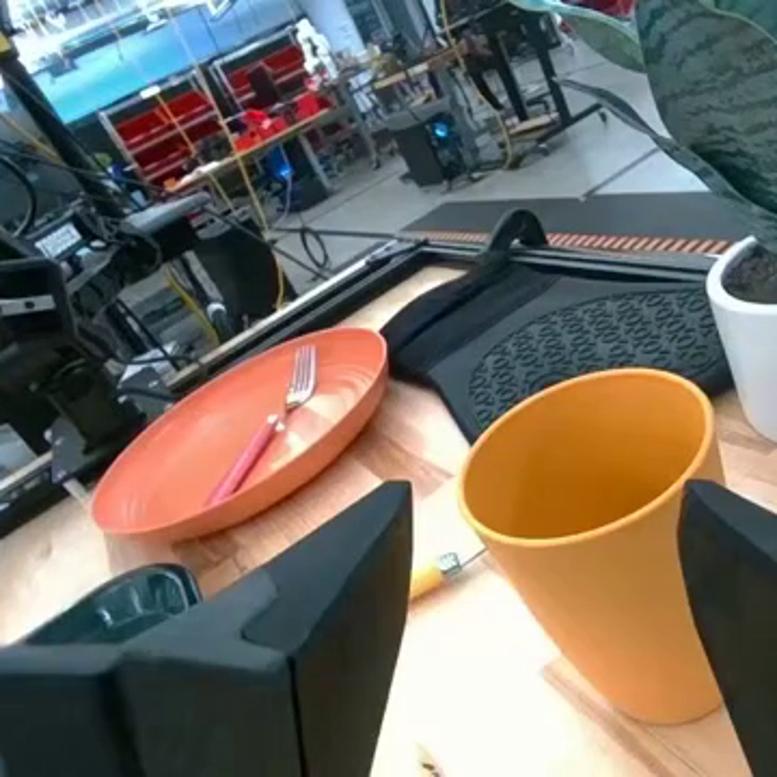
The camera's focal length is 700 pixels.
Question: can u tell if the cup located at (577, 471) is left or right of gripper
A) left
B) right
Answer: B

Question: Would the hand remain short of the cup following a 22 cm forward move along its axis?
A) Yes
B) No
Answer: B

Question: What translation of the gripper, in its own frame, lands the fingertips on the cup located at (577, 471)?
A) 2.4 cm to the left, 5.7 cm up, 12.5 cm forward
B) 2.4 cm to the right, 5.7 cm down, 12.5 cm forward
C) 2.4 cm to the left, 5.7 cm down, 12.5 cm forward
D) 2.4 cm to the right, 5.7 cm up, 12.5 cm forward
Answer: B

